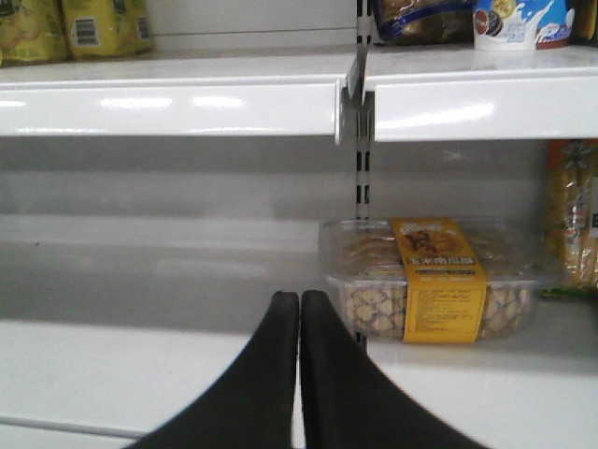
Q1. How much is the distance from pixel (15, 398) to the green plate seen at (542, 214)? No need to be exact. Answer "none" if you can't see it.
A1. none

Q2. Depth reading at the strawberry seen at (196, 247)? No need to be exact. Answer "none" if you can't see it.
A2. none

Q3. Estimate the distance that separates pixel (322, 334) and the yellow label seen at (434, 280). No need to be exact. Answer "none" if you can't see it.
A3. about 368 mm

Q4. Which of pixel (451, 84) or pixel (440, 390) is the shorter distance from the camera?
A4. pixel (451, 84)

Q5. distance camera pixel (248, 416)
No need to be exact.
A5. about 66 mm

